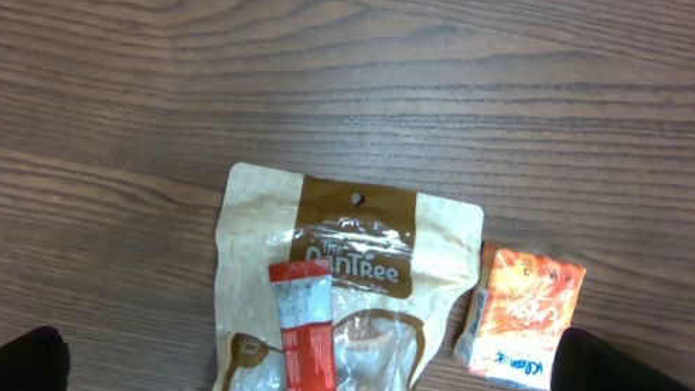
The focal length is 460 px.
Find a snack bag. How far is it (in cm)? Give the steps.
Position in the image: (527, 289)
Endpoints: (500, 383), (535, 255)
Span in the image = sqrt((535 - 500)**2 + (383 - 255)**2) = 133 px
Actual span ~ 7.6 cm
Distance = focal length * actual span / span in the image = 460 * 7.6 / 133 = 26.3 cm
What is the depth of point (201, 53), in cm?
26.9
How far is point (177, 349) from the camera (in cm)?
28.2
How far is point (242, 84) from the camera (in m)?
0.27
